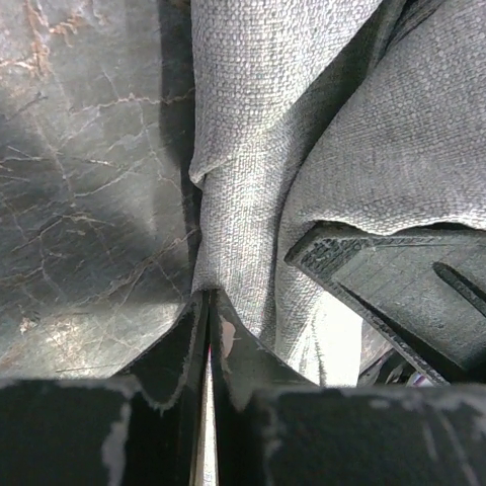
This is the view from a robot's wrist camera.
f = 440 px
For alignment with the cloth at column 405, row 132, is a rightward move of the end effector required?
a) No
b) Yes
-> b) Yes
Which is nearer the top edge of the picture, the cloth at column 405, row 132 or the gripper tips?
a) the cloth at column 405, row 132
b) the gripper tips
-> a) the cloth at column 405, row 132
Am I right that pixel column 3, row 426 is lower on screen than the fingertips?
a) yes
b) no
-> a) yes
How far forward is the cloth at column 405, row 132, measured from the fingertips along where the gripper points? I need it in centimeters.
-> 0.9 cm
